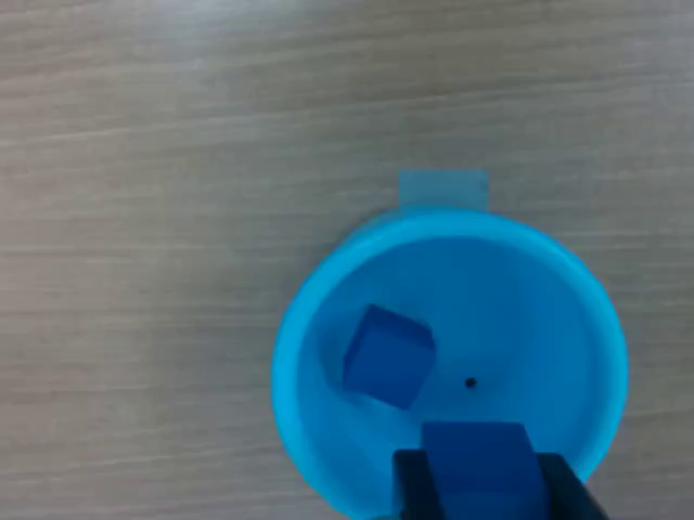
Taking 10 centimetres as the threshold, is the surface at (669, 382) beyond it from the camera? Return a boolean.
True
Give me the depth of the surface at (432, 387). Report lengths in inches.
Approx. 10.2 inches.
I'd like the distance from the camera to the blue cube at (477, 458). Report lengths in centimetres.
Approx. 15.0 centimetres.
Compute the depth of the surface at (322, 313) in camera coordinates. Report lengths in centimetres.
Approx. 24.6 centimetres.
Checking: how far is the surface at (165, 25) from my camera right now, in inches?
Approx. 9.3 inches.
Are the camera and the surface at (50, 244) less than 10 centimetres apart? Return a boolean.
False
